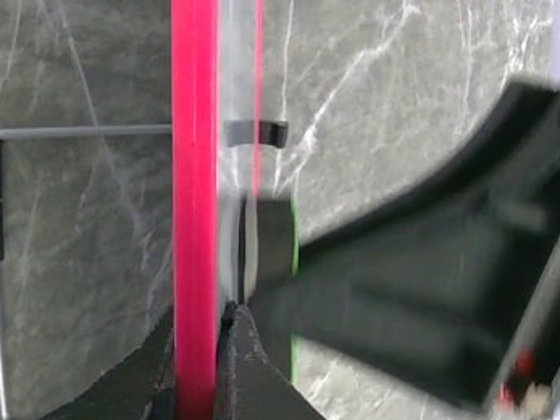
Input: checking depth order, the spot at (247,270) or the spot at (459,91) nearer the camera? Answer in a sentence.
Output: The nearer to the camera, of the spot at (247,270) and the spot at (459,91), is the spot at (247,270).
Input: checking depth order, the spot at (478,289) or the spot at (431,37) nearer the camera? Answer in a sentence.
Output: The nearer to the camera, of the spot at (478,289) and the spot at (431,37), is the spot at (478,289).
Input: checking depth order, the spot at (20,289) or the spot at (376,335) nearer the camera? Answer in a sentence.
Output: The nearer to the camera, of the spot at (20,289) and the spot at (376,335), is the spot at (376,335).
Input: distance from camera to the spot at (86,299)? Give it in mm. Answer in a sentence.
Output: The distance between the lens and the spot at (86,299) is 325 millimetres.
Input: Distance between the spot at (20,289) and the spot at (431,37) please
Give it in mm. Answer in a sentence.
Output: The direct distance between the spot at (20,289) and the spot at (431,37) works out to 369 millimetres.
